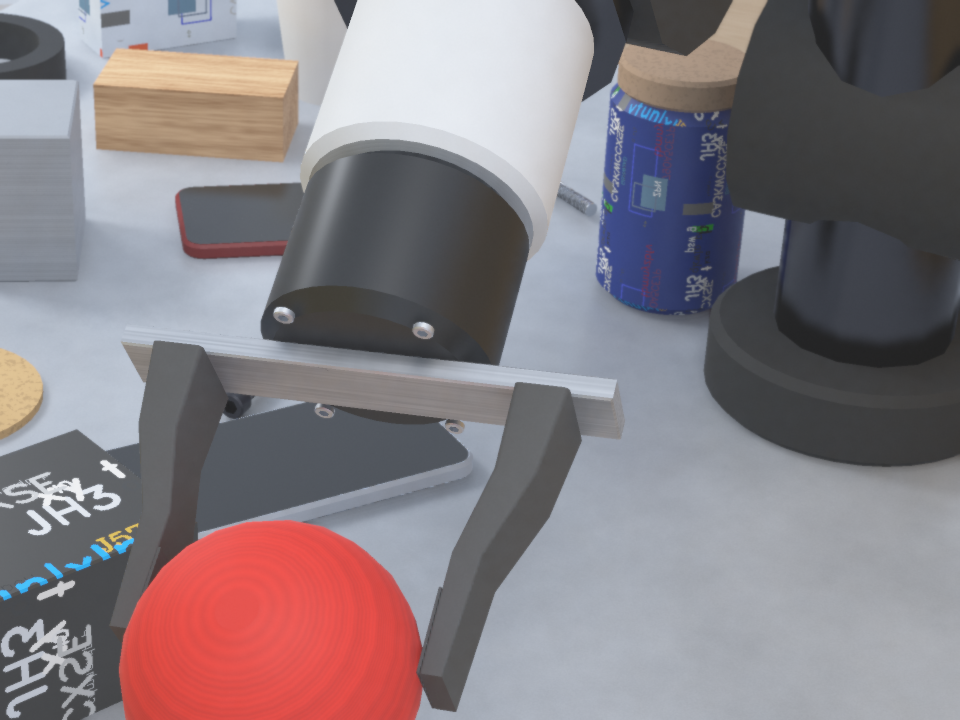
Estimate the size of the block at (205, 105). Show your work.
Actual size ~ 11.2 cm
Opposite edges: (94, 98), (297, 112)
Size in the image = sqrt((297 - 94)**2 + (112 - 98)**2) = 203 px
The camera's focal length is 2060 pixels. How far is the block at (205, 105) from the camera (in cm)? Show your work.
Distance = focal length * actual size / size in the image = 2060 * 11.2 / 203 = 113.7 cm
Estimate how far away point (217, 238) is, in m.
1.028
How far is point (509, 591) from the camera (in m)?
0.789
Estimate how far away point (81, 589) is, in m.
0.686
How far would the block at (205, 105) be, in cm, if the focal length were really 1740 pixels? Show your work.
Distance = focal length * actual size / size in the image = 1740 * 11.2 / 203 = 96.0 cm
